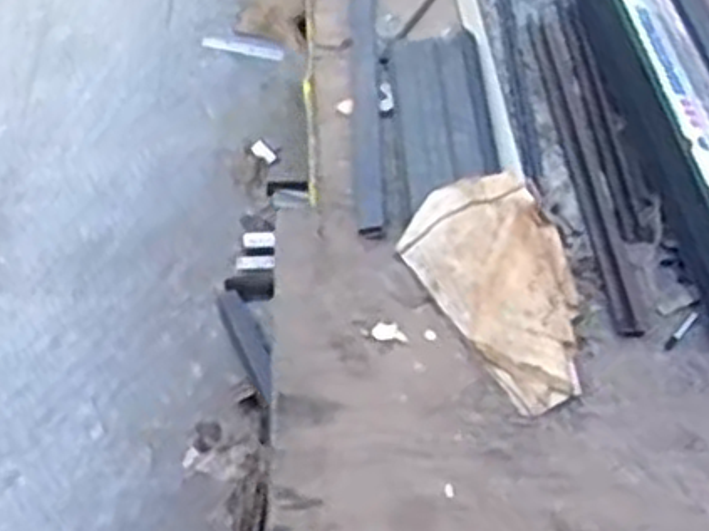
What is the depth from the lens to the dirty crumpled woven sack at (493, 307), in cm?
119.1
